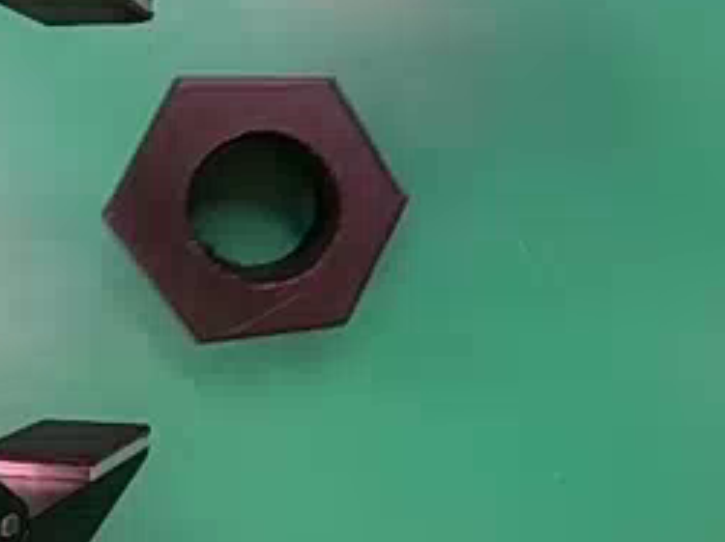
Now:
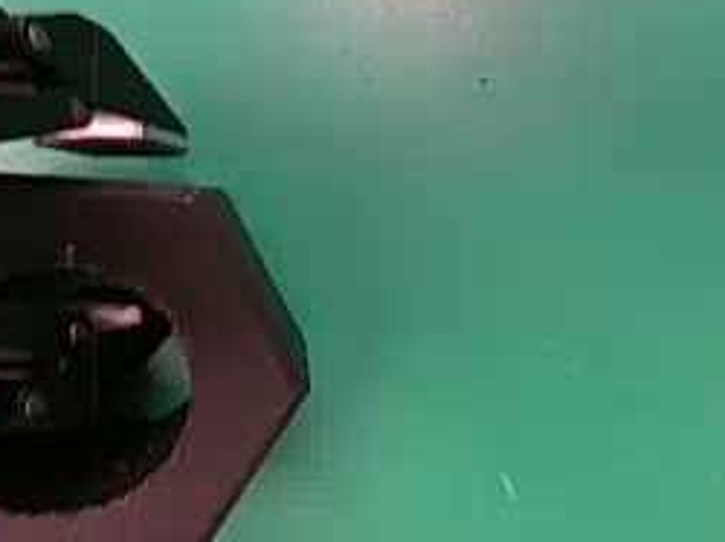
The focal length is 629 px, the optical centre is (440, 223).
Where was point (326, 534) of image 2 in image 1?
[399, 290]
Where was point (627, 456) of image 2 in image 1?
[590, 229]
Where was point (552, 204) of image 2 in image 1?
[527, 55]
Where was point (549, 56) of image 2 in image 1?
out of view
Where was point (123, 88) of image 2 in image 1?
moved
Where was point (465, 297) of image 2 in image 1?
[476, 121]
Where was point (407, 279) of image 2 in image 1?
[437, 110]
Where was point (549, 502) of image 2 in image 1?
[542, 263]
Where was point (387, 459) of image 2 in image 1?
[434, 236]
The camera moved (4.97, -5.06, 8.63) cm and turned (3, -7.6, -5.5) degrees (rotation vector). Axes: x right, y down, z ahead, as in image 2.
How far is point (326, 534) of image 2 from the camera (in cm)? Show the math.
Same point in image 1: (399, 290)
Lens distortion: small
Corrected for the turn = (399, 290) rotated by (-3, 7.6, 5.5) degrees = (475, 323)
Disparity in y = 323 - 534 = -211 px
Pixels from centre = 323 - 223 = 100 px
Depth = (focal length * move down - pixels from centre * move ahead) / disparity = (629 * (-5.06) - 100 * 8.63) / (-211) = (-3182.74 - 863) / (-211) = -4045.74 / (-211) = 19.2 cm
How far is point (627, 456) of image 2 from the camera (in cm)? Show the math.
Same point in image 1: (590, 229)
Lens distortion: small
Corrected for the turn = (590, 229) rotated by (-3, 7.6, 5.5) degrees = (679, 282)
Disparity in y = 282 - 456 = -174 px
Pixels from centre = 282 - 223 = 59 px
Depth = (focal length * move down - pixels from centre * move ahead) / disparity = (629 * (-5.06) - 59 * 8.63) / (-174) = (-3182.74 - 509.17) / (-174) = -3691.91 / (-174) = 21.2 cm
